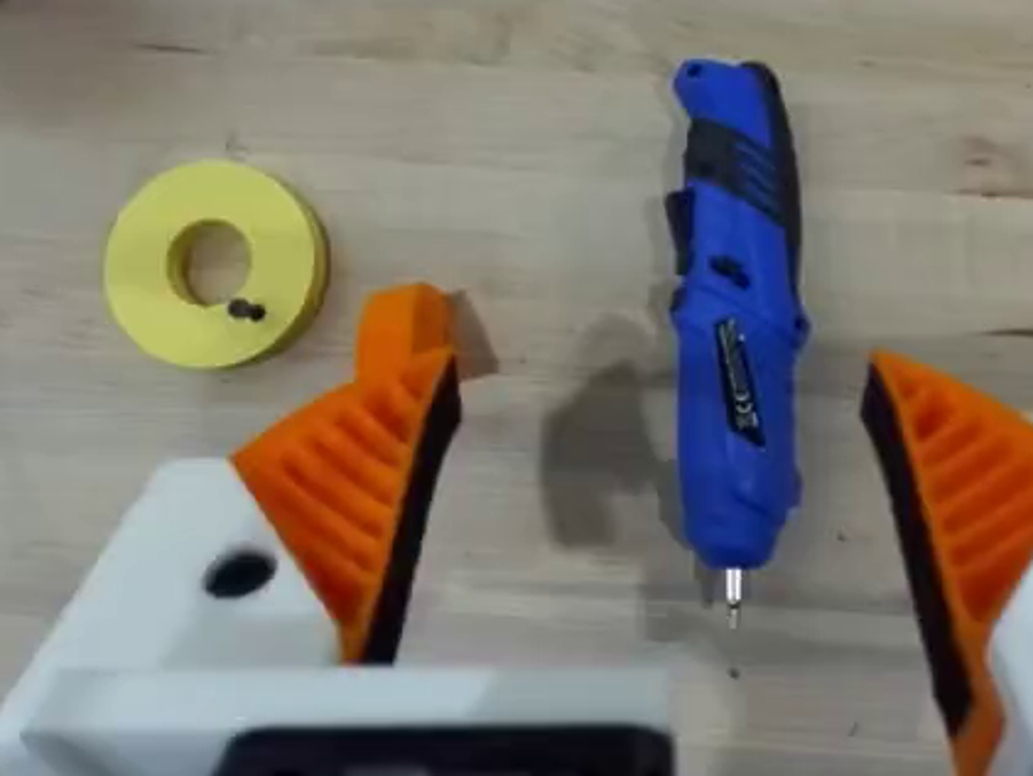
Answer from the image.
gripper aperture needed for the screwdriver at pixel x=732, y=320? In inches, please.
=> 2.1
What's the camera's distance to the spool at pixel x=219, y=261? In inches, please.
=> 15.5
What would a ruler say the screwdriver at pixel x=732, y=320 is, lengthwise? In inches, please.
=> 7.9
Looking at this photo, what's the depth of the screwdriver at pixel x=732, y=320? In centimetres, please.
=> 34.8
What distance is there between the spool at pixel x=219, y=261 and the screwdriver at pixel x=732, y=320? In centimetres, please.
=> 22.6
